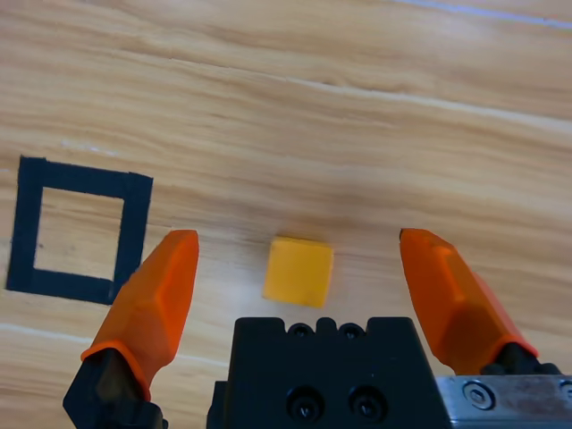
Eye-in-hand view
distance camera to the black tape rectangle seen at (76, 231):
262 mm.
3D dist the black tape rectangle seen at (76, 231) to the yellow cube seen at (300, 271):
171 mm.
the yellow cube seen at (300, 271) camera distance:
244 mm.
